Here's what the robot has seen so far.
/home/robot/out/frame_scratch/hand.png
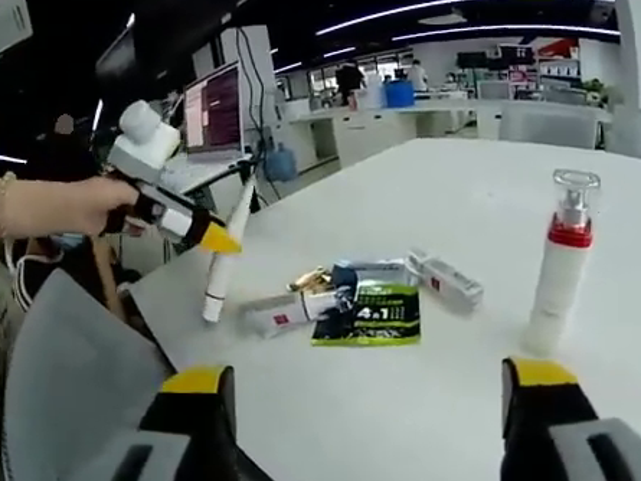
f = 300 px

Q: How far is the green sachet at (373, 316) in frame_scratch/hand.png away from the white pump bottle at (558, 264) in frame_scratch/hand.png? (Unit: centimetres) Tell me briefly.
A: Roughly 20.3 cm in a straight line.
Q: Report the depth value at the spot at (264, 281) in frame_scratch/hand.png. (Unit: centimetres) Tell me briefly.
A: Roughly 44.8 cm from the viewpoint.
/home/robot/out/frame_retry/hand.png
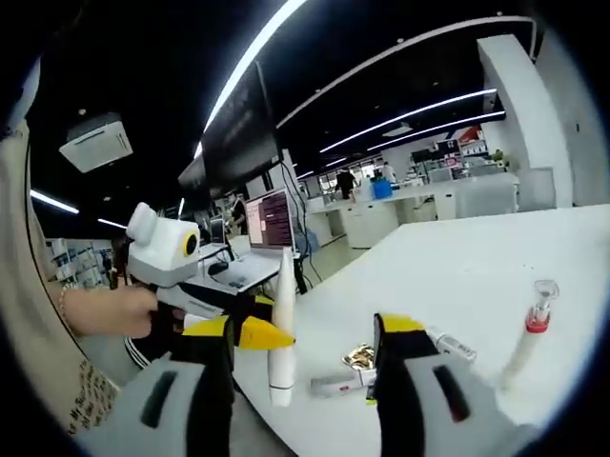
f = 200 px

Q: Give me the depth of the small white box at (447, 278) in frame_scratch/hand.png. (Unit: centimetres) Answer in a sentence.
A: I'd estimate 31.1 cm.
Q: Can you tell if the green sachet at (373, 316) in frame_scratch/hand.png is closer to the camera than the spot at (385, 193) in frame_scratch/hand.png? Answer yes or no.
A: Yes
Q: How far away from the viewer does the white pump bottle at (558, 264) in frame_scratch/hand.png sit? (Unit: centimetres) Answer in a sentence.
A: It's about 17.4 cm away.
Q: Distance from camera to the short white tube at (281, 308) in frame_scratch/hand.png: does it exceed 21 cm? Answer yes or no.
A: Yes
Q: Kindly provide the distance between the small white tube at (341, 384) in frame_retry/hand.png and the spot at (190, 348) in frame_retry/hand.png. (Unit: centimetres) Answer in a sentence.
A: They're about 28.0 cm apart.
